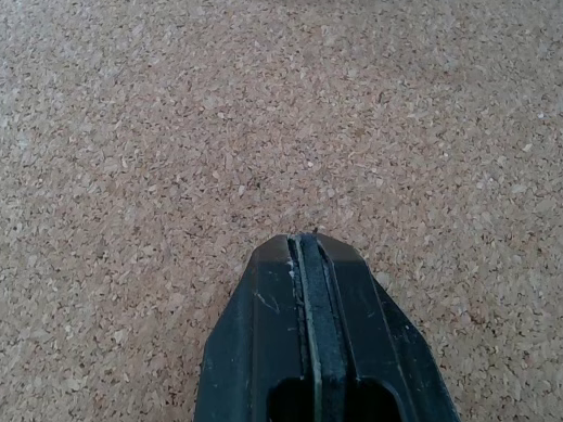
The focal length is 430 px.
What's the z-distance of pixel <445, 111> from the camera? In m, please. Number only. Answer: 0.125
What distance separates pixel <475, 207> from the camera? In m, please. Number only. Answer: 0.113
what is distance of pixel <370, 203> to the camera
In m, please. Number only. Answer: 0.113
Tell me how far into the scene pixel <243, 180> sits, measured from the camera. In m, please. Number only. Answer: 0.115
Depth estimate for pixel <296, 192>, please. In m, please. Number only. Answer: 0.114
